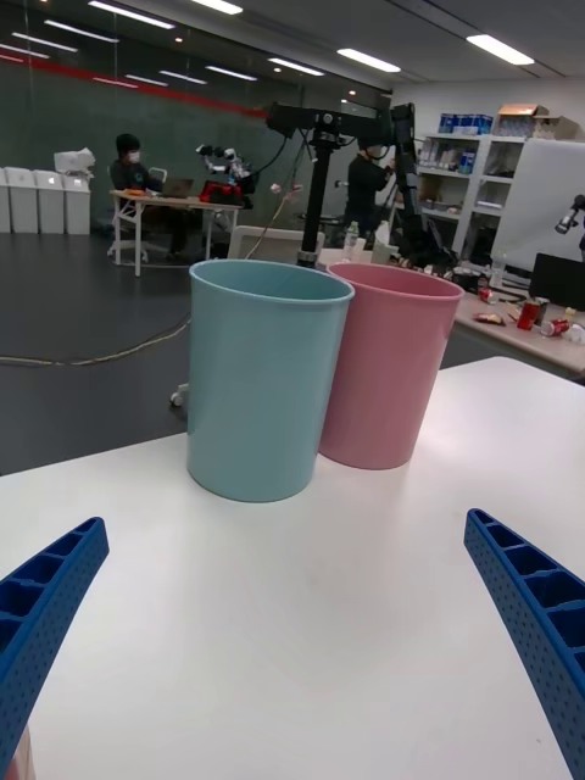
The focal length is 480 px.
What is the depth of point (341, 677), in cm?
33.9
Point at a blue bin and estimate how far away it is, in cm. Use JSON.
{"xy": [262, 358], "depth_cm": 43.2}
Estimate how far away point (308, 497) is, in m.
0.527
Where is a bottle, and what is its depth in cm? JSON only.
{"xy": [352, 234], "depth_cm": 264.9}
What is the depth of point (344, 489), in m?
0.550
